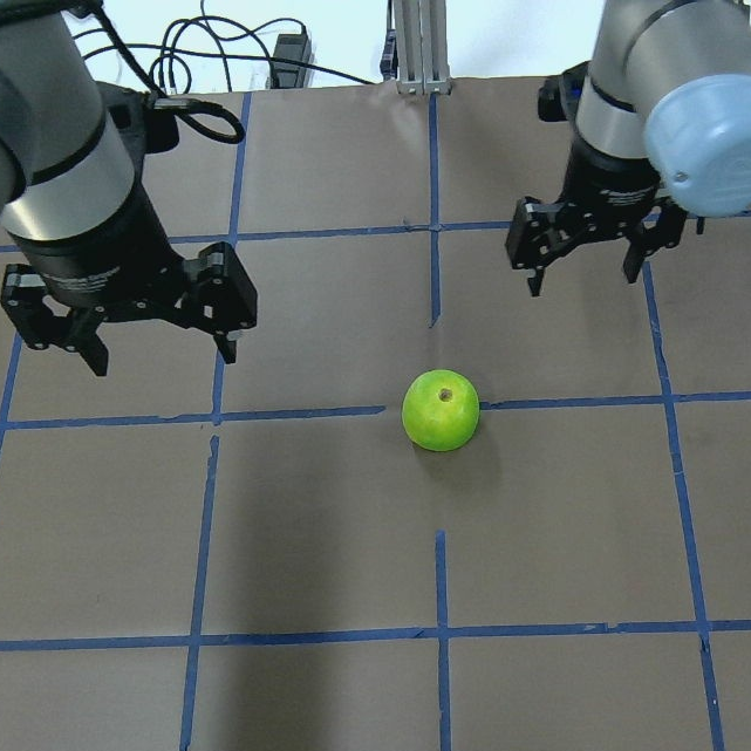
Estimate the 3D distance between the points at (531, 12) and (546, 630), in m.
0.932
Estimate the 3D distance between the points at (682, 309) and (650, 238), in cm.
22.4
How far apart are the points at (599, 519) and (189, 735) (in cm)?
44.5
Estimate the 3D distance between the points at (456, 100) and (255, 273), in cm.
34.9
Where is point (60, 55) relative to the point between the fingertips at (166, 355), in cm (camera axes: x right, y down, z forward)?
2.6, -11.1, -23.4
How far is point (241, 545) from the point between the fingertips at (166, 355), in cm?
29.9
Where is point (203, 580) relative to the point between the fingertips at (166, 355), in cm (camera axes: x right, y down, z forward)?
-3.7, 20.7, 23.7
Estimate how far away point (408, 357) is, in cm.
91.2
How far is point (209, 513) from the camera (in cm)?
84.9
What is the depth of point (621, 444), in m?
0.861
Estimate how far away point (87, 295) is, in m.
0.460
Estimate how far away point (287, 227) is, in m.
0.993
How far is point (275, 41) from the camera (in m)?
1.220
